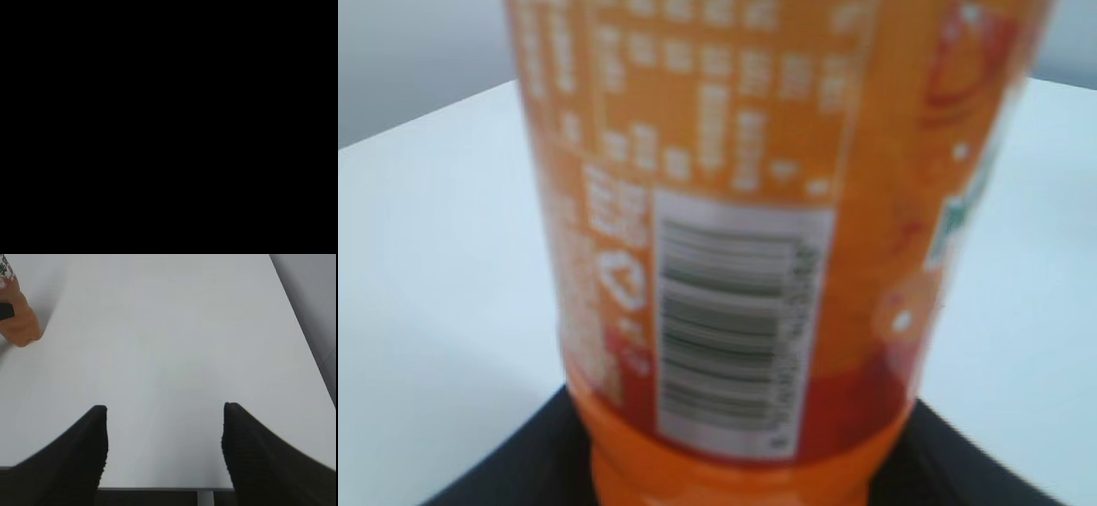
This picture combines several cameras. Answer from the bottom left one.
The side-to-side move that centers the gripper on the bottle located at (18, 317) is 9.0 inches to the left.
In the gripper's forward direction, the gap from the tips to the bottle located at (18, 317) measures 12.4 inches.
